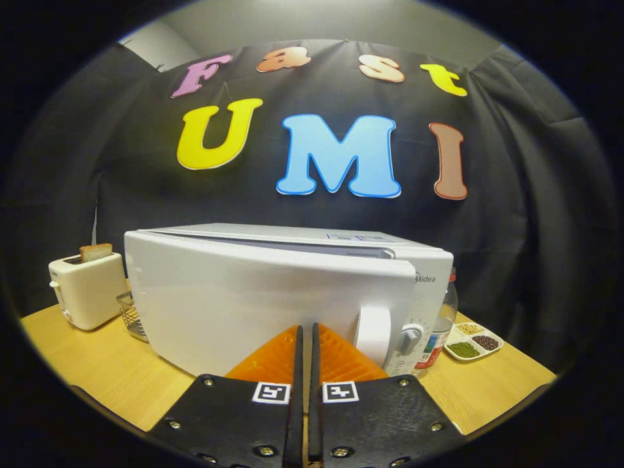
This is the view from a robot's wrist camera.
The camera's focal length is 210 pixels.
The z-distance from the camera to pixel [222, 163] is 577 millimeters.
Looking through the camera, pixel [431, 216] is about 548 millimeters away.
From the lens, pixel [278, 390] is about 59 millimeters away.
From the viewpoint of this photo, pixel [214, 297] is 155 millimeters away.
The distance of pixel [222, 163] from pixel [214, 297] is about 557 millimeters.
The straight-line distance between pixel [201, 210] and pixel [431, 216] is 685 millimeters.
